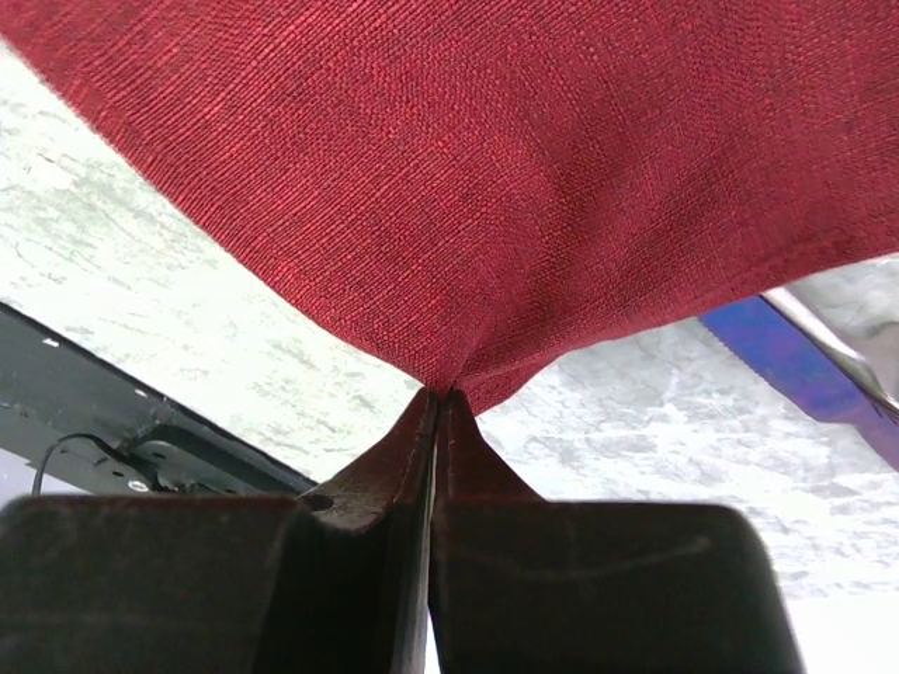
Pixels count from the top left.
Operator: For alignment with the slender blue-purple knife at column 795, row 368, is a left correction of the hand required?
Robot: nope
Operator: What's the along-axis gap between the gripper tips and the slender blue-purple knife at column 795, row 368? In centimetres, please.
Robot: 2.3 cm
